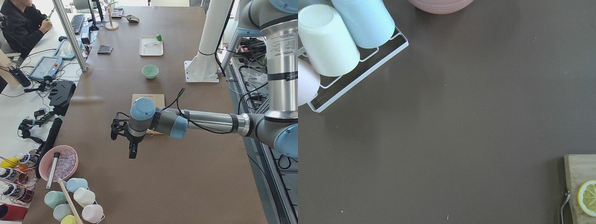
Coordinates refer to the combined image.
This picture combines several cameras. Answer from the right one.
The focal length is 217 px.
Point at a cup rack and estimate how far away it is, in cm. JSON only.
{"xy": [361, 76], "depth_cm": 42.2}
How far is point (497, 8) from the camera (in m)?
0.46
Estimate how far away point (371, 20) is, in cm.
31.9
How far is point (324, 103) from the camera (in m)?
0.42
